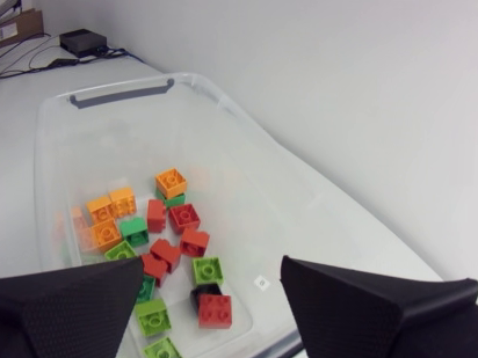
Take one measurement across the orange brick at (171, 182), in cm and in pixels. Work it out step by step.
True size ≈ 3.7 cm
Edge pixels: (158, 189), (183, 178)
Size in pixels = sqrt((183 - 158)^2 + (189 - 178)^2) = 27 px
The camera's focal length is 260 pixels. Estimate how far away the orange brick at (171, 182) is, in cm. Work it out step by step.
Distance from the camera = focal length * true size / size in pixels = 260 * 3.7 / 27 = 35.6 cm
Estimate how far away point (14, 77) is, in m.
0.617
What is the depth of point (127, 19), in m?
0.708
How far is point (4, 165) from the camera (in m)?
0.373
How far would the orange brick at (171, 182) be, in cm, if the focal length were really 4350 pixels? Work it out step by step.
Distance from the camera = focal length * true size / size in pixels = 4350 * 3.7 / 27 = 596.1 cm
